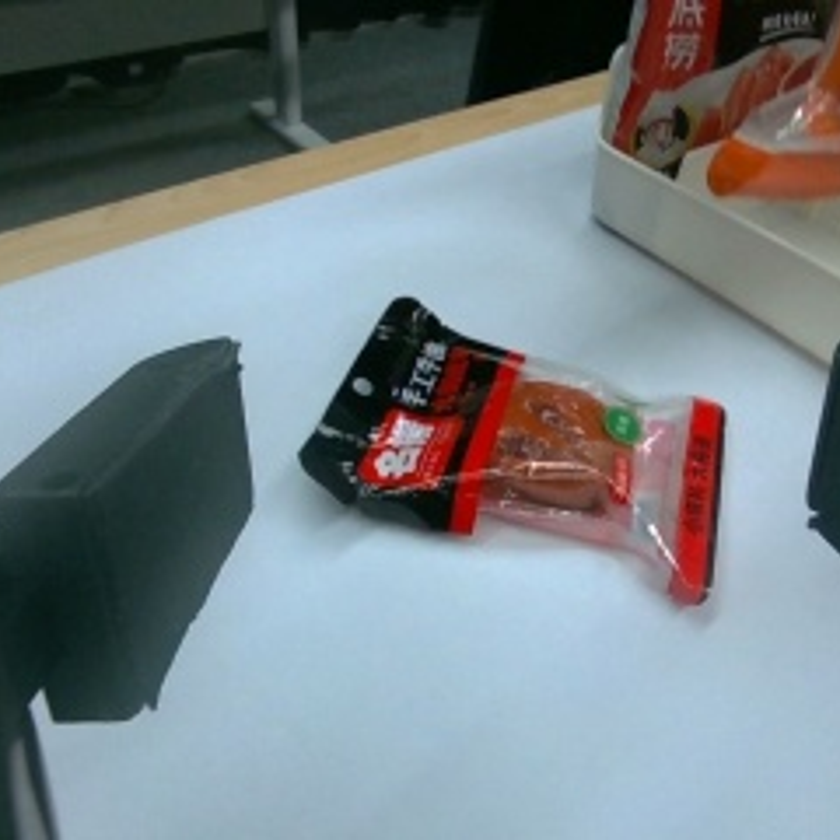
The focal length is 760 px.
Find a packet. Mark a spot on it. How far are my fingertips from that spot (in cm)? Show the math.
Where the fingertips would meet: pixel (516, 387), depth ≈ 10.8 cm
Packet: pixel (470, 428), depth ≈ 29.2 cm
Forward = object depth - fingertip depth = 29.2 - 10.8 = 18.4 cm
Right of the fingertips ≈ -0.9 cm
Down from the fingertips ≈ 0.8 cm
Total distance = sqrt(forward^2 + right^2 + down^2) = sqrt(18.4^2 + (-0.9)^2 + 0.8^2) = 18.4 cm
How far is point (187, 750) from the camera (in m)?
0.214
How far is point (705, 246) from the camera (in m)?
0.387
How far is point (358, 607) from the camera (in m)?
0.253
